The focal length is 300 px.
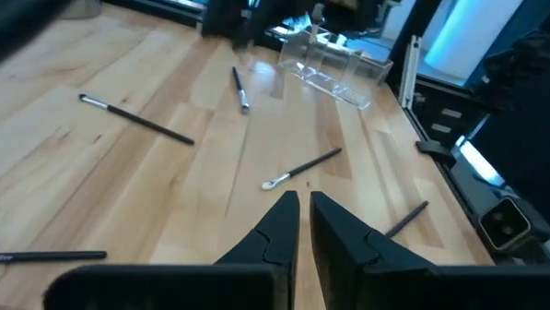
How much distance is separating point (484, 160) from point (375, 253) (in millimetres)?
2841

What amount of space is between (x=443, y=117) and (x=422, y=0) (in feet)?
0.876

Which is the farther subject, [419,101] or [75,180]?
[419,101]

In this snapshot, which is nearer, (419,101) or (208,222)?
(208,222)

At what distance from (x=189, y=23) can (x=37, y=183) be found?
18.82 inches

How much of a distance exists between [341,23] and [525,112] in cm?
248.3

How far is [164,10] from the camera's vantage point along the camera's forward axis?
1.991ft

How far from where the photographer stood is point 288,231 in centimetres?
7.3

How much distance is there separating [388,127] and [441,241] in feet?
0.731

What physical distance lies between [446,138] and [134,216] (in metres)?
0.717

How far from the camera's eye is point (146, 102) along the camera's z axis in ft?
1.185

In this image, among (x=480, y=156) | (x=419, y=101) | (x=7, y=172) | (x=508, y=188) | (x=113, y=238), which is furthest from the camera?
(x=480, y=156)

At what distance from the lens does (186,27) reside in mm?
608

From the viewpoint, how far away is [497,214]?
1.012 ft

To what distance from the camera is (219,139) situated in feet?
1.122

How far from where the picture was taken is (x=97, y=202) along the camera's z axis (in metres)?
0.236

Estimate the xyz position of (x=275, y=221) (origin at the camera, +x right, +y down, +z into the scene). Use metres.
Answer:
(0.000, 0.018, 0.079)

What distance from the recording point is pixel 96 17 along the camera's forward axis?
1.730 ft

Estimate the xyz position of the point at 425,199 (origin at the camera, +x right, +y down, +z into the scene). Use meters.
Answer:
(0.180, 0.054, 0.355)

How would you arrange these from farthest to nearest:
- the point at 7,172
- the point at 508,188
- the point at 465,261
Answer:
the point at 508,188, the point at 465,261, the point at 7,172

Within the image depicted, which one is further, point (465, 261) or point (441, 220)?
point (441, 220)

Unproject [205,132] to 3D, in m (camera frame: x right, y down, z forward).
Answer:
(-0.080, -0.026, 0.346)

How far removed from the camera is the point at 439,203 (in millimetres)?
356
